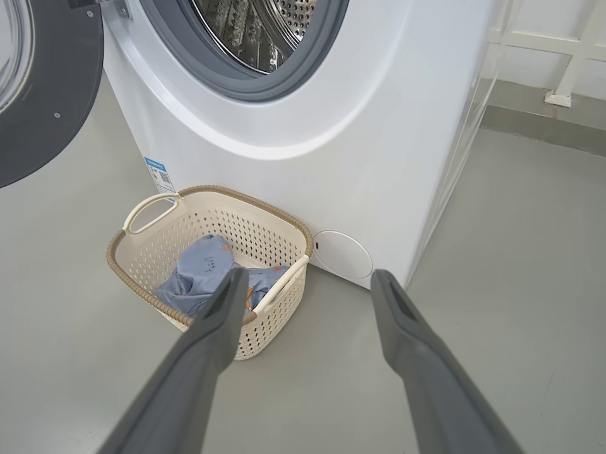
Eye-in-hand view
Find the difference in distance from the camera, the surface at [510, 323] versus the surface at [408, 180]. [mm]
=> 132 millimeters
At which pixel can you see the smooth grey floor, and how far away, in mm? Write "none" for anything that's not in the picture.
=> [559, 302], 493 millimeters
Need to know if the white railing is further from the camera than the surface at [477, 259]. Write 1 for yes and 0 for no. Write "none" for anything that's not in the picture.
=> 1
